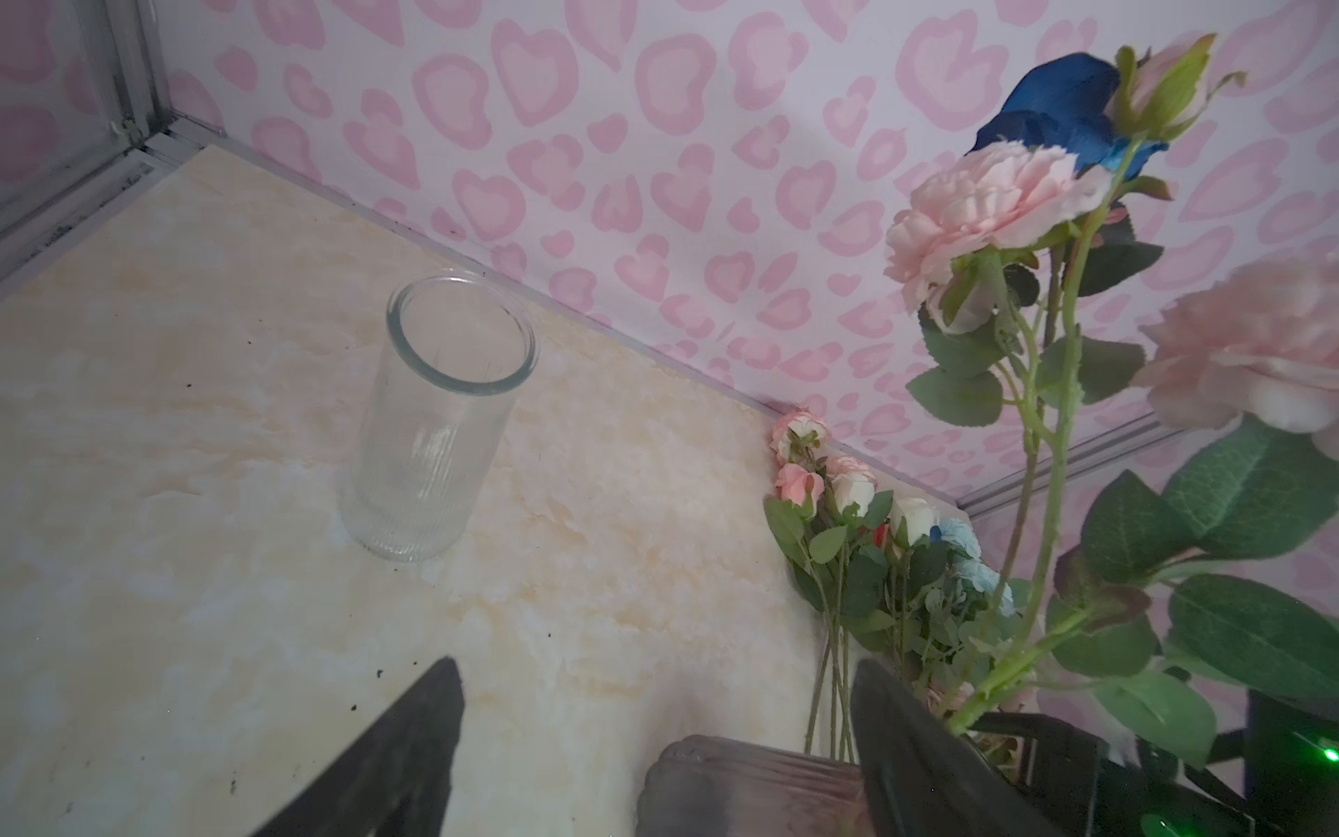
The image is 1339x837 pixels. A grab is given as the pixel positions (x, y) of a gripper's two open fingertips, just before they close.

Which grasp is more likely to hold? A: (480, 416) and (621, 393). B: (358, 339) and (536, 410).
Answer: B

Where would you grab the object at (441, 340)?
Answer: [[353, 344], [538, 411]]

